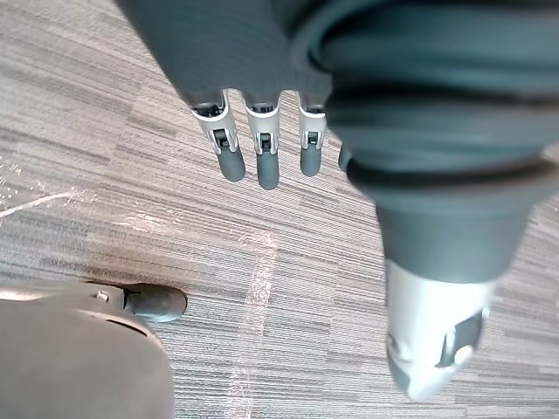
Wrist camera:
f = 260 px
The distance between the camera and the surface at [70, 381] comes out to 0.121 m.
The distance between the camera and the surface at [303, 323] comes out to 0.584 m.
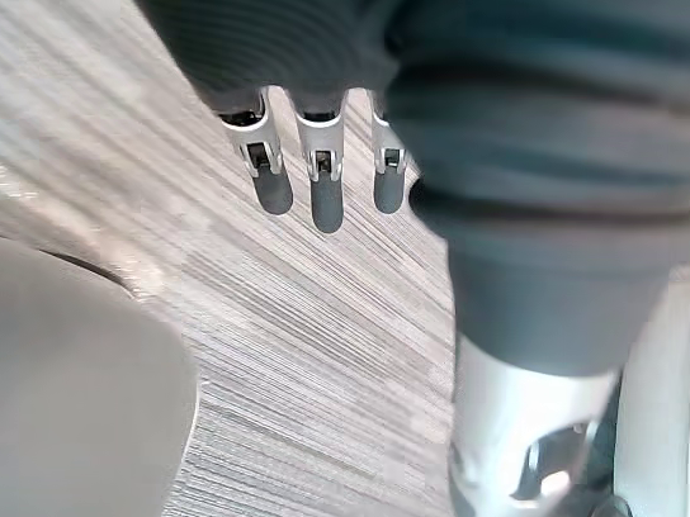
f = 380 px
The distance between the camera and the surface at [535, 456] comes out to 0.069 m.
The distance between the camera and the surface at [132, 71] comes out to 0.459 m.
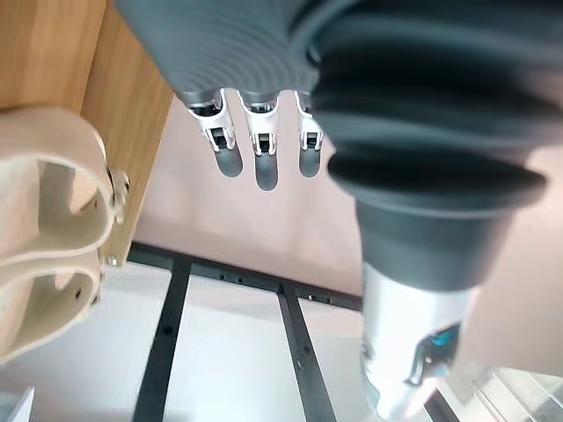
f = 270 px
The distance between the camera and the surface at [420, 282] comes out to 0.057 m.
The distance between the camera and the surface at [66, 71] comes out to 0.168 m.
